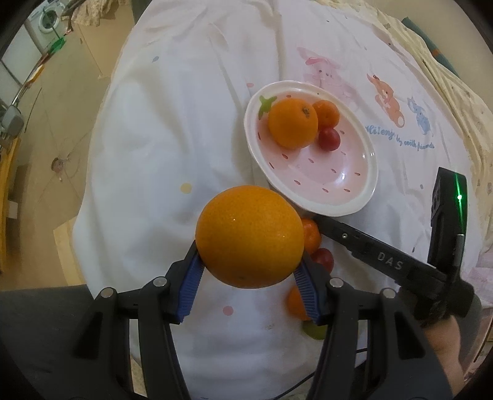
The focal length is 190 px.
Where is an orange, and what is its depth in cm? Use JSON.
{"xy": [249, 232], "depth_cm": 8.1}
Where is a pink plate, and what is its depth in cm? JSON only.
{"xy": [332, 184], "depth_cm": 23.0}
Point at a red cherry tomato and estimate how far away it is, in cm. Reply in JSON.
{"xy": [329, 139], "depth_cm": 22.4}
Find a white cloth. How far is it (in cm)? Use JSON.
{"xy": [190, 67], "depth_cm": 20.0}
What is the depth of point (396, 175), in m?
0.250
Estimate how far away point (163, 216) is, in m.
0.162
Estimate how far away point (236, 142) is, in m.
0.204
